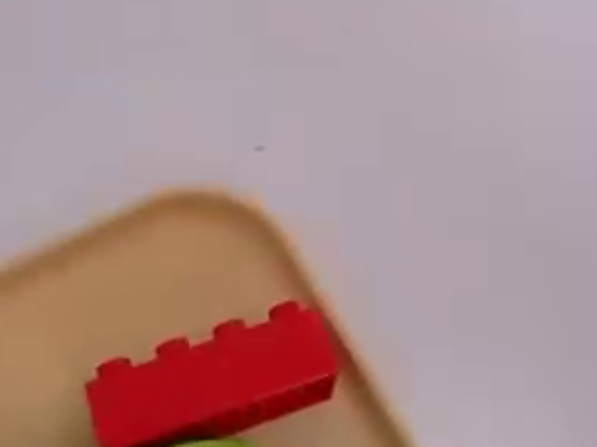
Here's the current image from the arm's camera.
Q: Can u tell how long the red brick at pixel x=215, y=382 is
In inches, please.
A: 2.6
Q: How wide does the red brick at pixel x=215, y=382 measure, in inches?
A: 1.0
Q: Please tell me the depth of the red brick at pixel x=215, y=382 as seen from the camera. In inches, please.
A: 9.1
